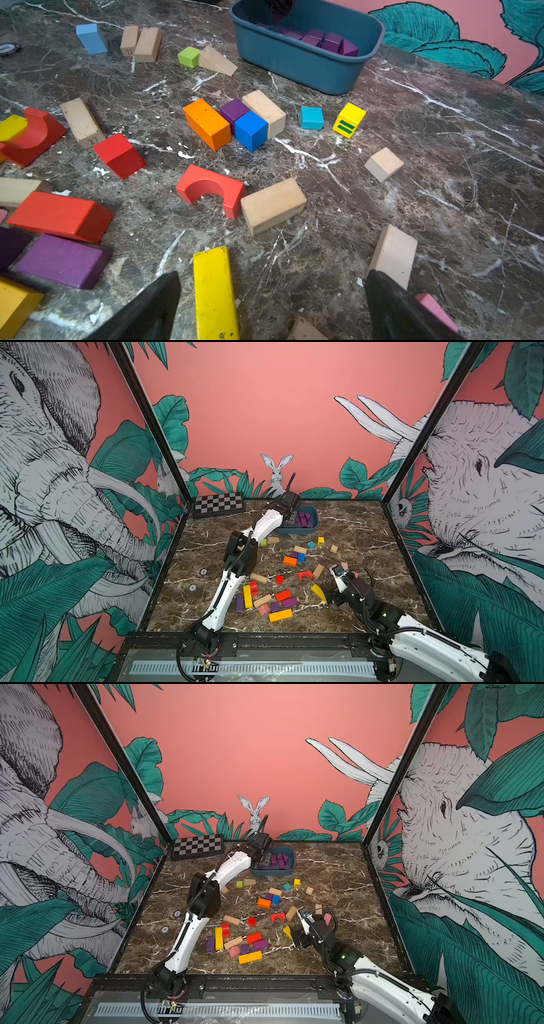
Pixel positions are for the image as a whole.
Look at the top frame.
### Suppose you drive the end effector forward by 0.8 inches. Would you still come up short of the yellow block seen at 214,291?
Yes

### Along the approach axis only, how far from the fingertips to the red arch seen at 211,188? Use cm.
11.4 centimeters

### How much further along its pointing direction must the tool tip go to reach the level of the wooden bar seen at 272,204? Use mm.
89 millimeters

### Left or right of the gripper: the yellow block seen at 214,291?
Left

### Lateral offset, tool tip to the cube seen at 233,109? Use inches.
1.9 inches to the left

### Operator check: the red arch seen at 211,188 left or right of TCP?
Left

